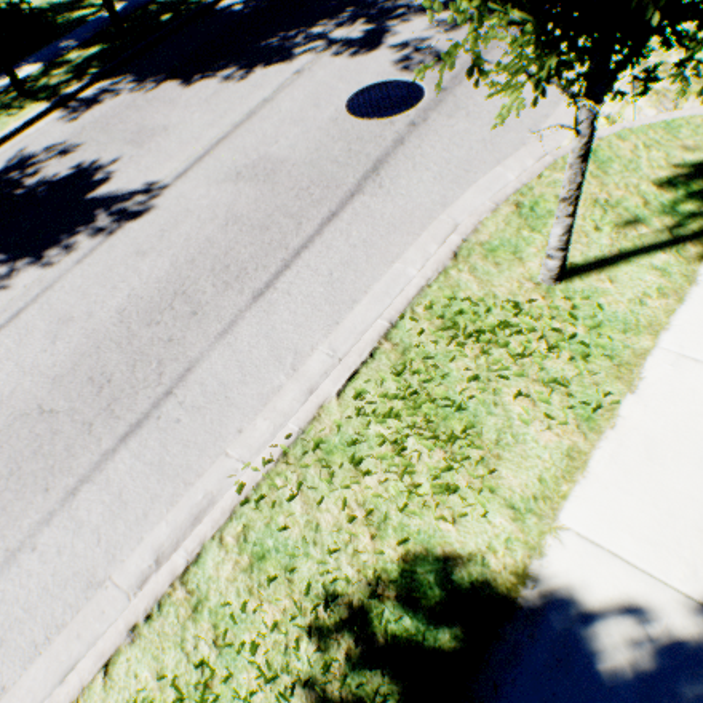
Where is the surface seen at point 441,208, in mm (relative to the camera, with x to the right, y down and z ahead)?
(984, -1598, 6034)

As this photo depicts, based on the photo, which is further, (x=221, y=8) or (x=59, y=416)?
(x=221, y=8)

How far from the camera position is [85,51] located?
1119cm

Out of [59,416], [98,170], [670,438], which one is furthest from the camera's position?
[98,170]

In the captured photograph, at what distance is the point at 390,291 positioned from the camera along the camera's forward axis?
17.5ft

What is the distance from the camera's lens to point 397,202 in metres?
6.24

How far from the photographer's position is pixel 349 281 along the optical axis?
217 inches

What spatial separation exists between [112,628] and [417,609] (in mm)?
2165

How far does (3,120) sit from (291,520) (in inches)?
410

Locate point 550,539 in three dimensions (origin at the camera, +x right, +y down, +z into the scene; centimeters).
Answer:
(131, 126, 351)

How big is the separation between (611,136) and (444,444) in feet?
14.3

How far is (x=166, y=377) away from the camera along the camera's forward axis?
196 inches

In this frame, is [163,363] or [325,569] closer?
[325,569]

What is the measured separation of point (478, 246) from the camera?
5.39m

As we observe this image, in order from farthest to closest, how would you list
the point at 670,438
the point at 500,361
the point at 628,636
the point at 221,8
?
the point at 221,8 > the point at 500,361 > the point at 670,438 > the point at 628,636

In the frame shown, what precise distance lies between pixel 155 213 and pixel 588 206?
524 centimetres

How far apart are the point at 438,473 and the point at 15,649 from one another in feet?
11.4

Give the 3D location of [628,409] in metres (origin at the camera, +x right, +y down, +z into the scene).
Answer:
(2.04, 0.45, 4.05)

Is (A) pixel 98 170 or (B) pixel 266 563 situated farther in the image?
(A) pixel 98 170

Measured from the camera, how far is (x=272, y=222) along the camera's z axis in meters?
6.34

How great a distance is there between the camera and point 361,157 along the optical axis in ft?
22.7

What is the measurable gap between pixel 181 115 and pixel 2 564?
744cm

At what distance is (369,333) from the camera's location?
4857 millimetres
